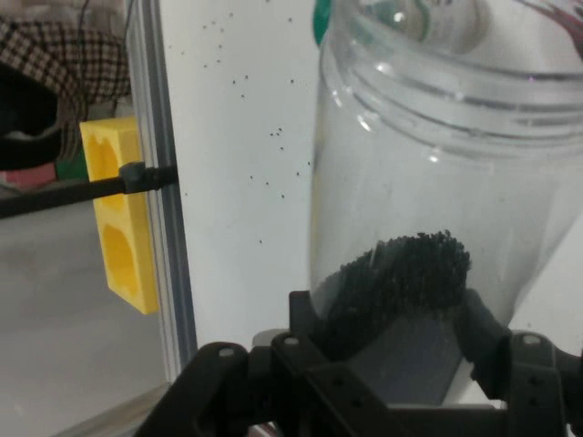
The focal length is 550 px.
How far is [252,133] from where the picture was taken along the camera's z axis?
0.520 m

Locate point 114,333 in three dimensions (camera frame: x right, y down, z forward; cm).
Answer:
(-39.2, 25.5, 122.7)

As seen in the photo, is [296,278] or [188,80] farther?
[188,80]

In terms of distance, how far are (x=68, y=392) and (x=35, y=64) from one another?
64.8 cm

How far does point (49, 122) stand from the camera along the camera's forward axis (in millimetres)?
1157

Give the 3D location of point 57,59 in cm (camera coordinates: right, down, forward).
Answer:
(-48.4, -33.1, 115.5)

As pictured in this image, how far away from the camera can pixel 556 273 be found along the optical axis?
1.043 feet

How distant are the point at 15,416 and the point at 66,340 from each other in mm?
247

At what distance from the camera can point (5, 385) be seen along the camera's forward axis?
3.511 ft

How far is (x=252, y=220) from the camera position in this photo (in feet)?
1.824

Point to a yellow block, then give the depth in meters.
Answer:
[119,208], 0.865 meters

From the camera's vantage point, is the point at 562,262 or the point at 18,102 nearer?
the point at 562,262

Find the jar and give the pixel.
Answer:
[446, 183]

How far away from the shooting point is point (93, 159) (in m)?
0.912

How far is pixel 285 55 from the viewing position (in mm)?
458

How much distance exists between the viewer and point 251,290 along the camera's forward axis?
591 mm

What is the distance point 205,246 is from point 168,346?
1.078 feet

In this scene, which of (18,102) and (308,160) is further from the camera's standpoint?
(18,102)

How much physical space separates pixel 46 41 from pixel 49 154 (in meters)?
0.291
